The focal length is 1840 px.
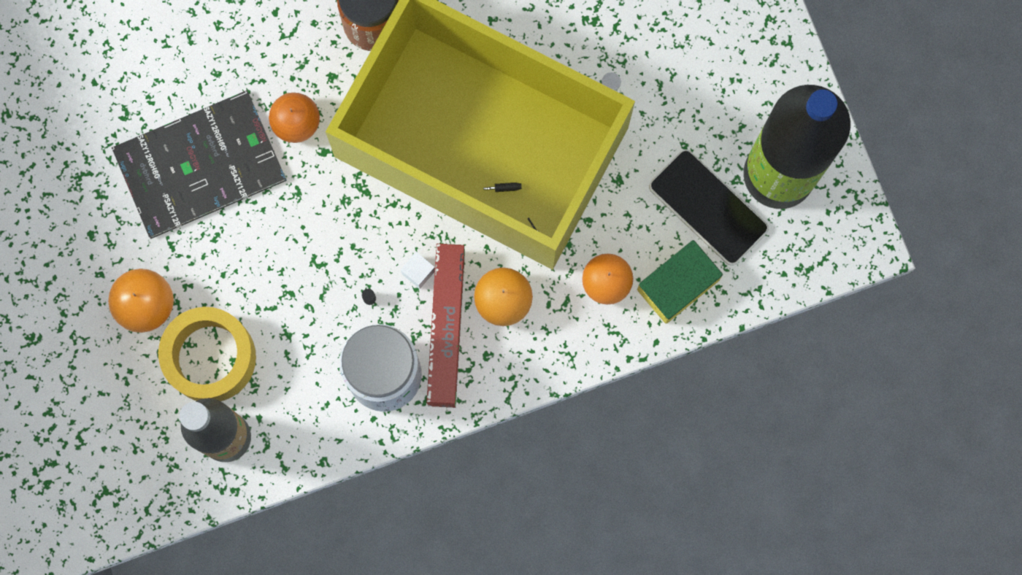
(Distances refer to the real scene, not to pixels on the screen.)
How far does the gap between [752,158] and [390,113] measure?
1.463ft

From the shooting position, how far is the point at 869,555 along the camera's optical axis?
3.027 meters

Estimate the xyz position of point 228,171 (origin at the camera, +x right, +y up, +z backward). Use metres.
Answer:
(-0.343, 0.140, -2.225)

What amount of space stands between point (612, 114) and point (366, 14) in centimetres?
31.5

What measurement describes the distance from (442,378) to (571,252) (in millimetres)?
225

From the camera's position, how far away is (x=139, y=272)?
215.5 cm

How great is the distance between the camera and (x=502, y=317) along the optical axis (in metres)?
2.152

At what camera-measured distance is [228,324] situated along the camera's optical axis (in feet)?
7.067

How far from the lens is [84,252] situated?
2.218 metres

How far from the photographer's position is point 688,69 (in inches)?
89.02

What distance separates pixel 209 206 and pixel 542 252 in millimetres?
411

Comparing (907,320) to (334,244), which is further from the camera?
(907,320)

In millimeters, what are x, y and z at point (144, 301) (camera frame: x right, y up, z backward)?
(-426, -17, -2138)

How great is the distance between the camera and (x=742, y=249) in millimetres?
2213

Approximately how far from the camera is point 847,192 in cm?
223.4

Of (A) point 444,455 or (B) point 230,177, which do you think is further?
(A) point 444,455
